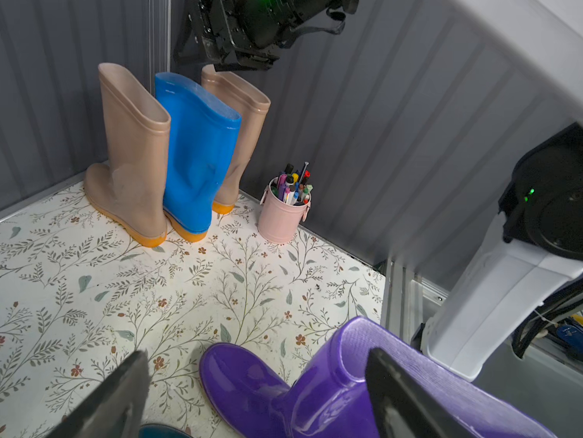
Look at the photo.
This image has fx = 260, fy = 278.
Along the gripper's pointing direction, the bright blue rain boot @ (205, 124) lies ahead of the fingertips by 35 cm.
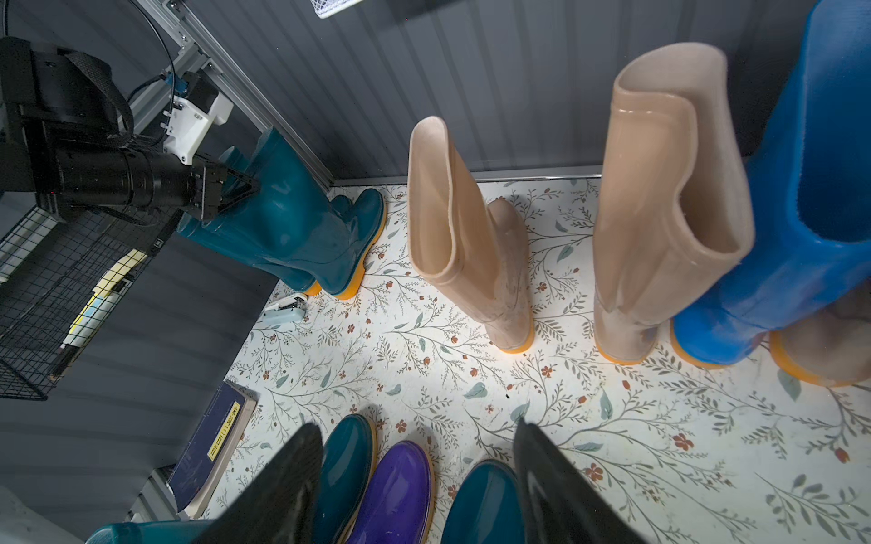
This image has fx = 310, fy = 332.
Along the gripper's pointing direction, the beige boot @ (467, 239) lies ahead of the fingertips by 15 cm.
